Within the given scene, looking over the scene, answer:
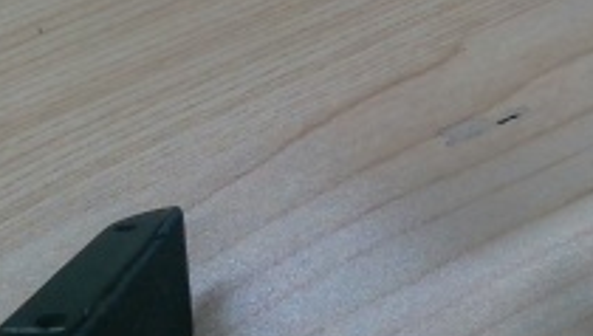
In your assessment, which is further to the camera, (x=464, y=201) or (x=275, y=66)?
(x=275, y=66)

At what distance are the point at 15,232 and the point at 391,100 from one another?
0.077 metres

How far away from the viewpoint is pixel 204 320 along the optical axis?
0.105m

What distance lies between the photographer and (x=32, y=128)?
5.10 inches

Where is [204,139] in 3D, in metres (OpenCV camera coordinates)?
(-0.018, -0.005, 0.126)

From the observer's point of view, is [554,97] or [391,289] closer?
[391,289]

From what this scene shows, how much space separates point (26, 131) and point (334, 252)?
0.068 meters

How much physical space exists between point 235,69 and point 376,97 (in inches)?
1.22

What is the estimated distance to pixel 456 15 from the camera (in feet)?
0.460

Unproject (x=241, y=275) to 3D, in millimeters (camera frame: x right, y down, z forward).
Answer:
(-10, 19, 109)

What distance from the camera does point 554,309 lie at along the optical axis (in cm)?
10.1

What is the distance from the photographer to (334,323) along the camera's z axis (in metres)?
0.103

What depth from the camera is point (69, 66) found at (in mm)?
138

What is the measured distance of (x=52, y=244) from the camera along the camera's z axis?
0.377 feet

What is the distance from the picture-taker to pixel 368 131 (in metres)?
0.124

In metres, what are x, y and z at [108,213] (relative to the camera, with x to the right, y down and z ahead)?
(-0.035, 0.009, 0.118)

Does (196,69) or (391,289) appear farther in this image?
(196,69)

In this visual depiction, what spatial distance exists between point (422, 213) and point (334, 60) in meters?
0.041

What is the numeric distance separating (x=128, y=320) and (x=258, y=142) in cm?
5.8

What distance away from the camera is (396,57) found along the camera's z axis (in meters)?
0.134
